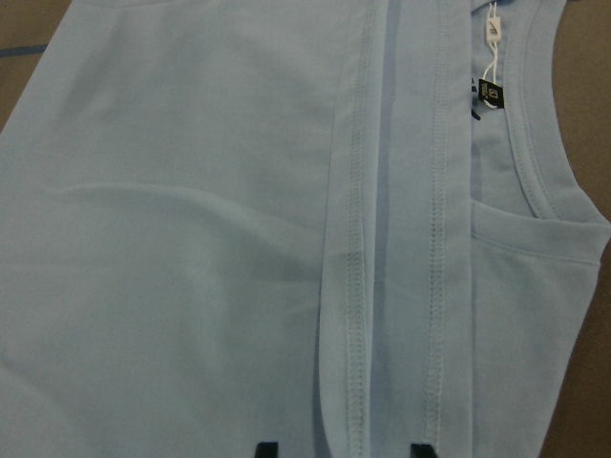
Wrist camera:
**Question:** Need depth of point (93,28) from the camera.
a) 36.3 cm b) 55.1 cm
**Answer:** a) 36.3 cm

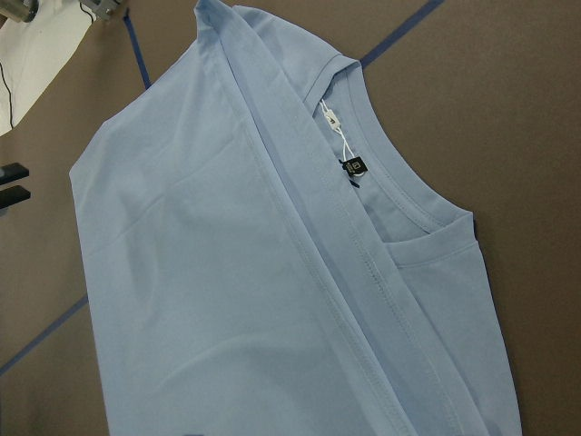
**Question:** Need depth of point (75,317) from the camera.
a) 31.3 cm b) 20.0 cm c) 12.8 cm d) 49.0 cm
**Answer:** d) 49.0 cm

